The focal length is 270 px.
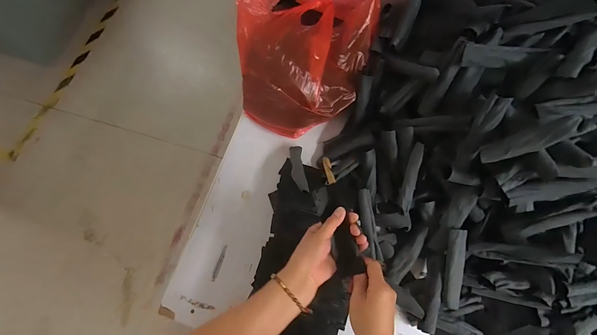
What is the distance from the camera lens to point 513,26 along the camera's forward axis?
1.567 feet

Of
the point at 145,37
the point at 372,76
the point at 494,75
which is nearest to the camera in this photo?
the point at 494,75

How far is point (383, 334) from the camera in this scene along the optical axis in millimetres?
370

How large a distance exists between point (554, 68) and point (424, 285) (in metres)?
0.445

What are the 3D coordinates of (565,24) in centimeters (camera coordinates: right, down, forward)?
(43.8, -23.4, 44.6)

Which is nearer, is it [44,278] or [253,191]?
[253,191]

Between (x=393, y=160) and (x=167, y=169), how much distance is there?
1.602 metres

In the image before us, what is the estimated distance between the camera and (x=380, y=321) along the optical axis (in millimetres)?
374

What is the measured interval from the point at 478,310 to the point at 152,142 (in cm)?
184.7

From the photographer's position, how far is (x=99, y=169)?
5.926ft

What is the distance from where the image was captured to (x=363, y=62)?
2.055 ft

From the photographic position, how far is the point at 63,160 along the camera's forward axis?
170.6 cm

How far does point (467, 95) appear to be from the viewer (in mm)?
519

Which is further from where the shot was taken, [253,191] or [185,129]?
[185,129]

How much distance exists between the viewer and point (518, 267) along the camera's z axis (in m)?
0.511

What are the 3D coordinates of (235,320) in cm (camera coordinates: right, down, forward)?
(-8.3, 20.1, 35.7)

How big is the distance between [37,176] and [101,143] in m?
0.447

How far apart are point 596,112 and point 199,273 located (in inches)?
30.51

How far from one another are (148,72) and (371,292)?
6.008 ft

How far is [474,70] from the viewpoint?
50.2 centimetres

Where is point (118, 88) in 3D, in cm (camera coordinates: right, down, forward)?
(-111.2, -48.6, 167.7)

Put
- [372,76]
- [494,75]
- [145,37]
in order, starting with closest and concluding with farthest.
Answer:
[494,75] → [372,76] → [145,37]
